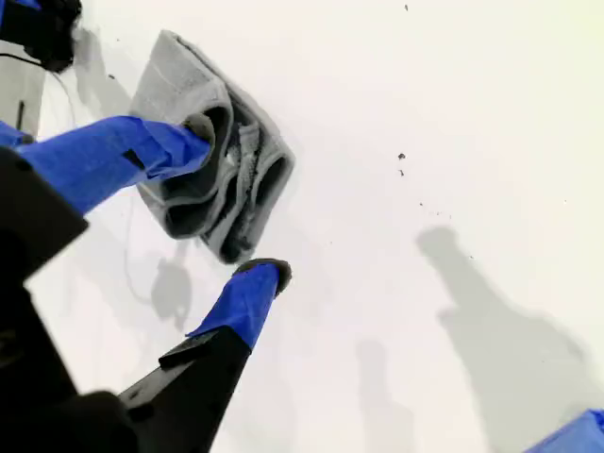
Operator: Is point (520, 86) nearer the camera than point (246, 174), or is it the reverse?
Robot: Point (520, 86)
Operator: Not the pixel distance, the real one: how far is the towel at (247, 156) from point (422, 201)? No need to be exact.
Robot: ~13 centimeters
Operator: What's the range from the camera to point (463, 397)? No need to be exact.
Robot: ~20 centimeters
